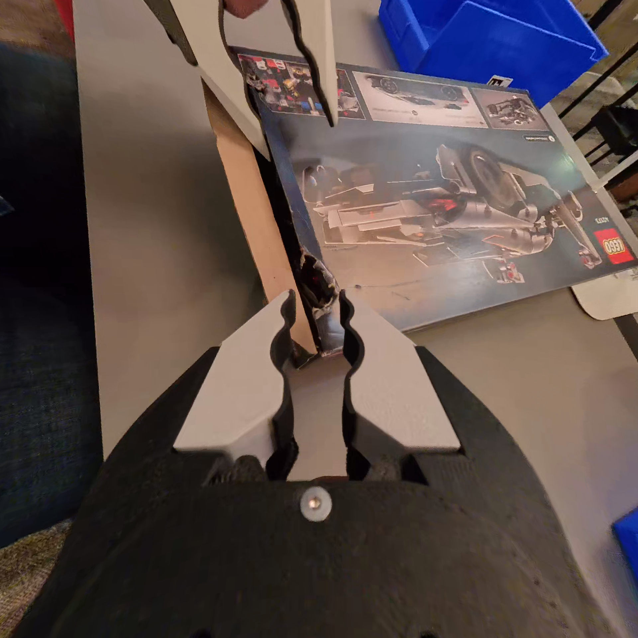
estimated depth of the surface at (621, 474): 278 millimeters
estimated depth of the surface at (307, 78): 233 millimeters
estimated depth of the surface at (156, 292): 208 millimeters
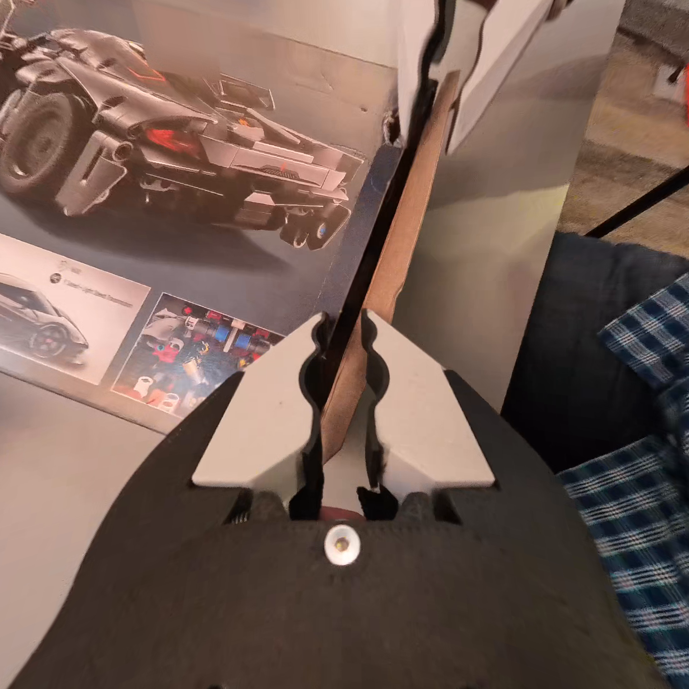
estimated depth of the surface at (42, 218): 175 millimeters
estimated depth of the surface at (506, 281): 238 millimeters
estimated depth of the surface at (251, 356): 159 millimeters
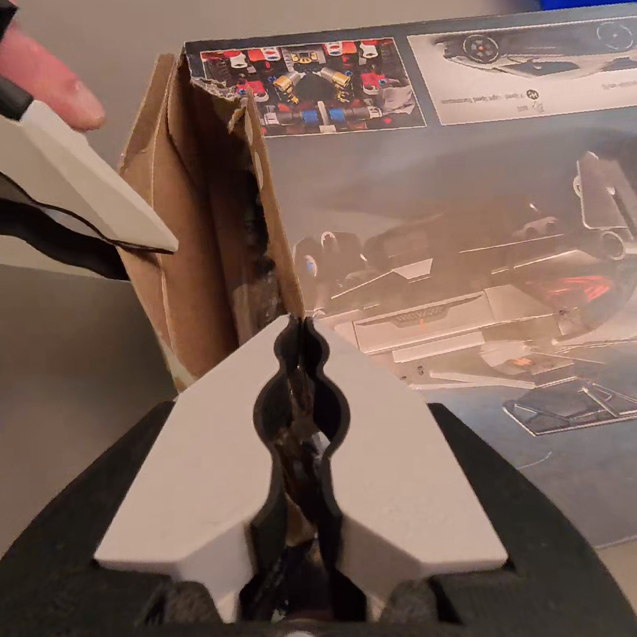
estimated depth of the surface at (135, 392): 223 millimeters
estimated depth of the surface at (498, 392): 170 millimeters
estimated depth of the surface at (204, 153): 203 millimeters
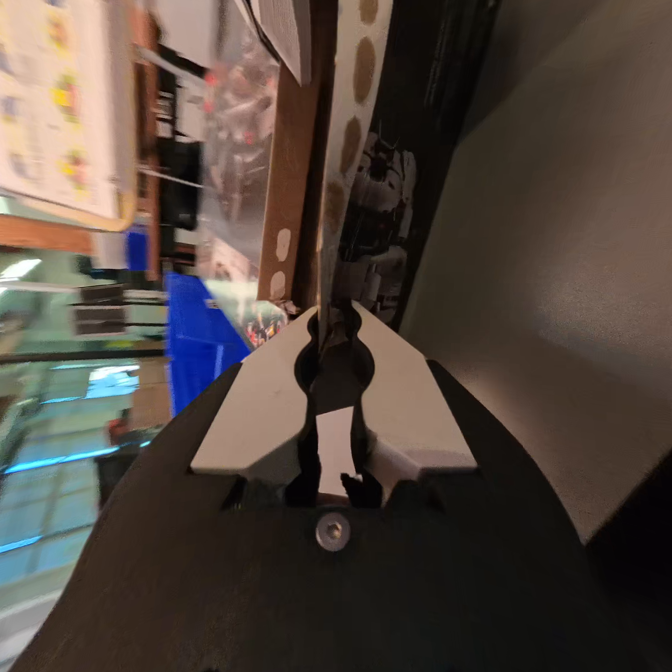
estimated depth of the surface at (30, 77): 388 millimeters
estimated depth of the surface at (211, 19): 3362 millimeters
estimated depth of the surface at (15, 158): 434 millimeters
